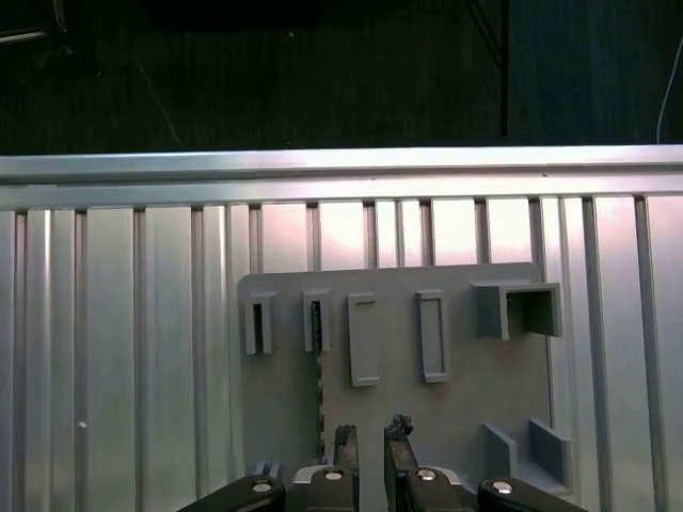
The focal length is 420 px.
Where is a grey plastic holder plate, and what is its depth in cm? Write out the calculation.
Position in the image: (403, 347)
Endpoints: (243, 395), (548, 382)
Size in pixels = √((548 − 243)² + (395 − 382)²) = 305 px
Actual size ≈ 20.7 cm
Distance from the camera = focal length × actual size ÷ size in pixels = 420 × 20.7 ÷ 305 = 28.5 cm
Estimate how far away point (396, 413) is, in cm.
28.0
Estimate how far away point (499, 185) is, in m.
0.301
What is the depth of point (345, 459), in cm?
13.3
